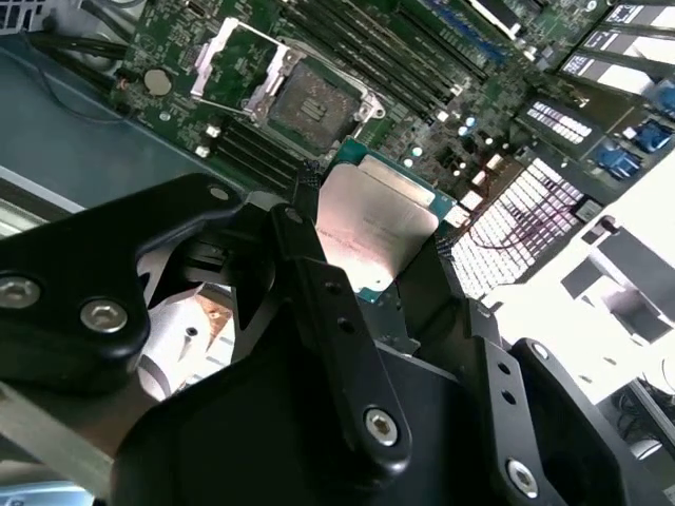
How do the cpu at (374,221) and the spot at pixel (248,64) compare, which is closer to the camera?
cpu at (374,221)
How do the spot at pixel (70,135) and the spot at pixel (477,216) compare, which is closer to the camera?
spot at pixel (70,135)
How do the spot at pixel (210,405) and the spot at pixel (531,327) compare, which is closer to the camera?
spot at pixel (210,405)
How do the spot at pixel (246,344) and the spot at pixel (128,298) compare, which is closer to the camera?
spot at pixel (128,298)
The spot at pixel (531,327) from the spot at pixel (477,216), distance (cm)? Round it.
22
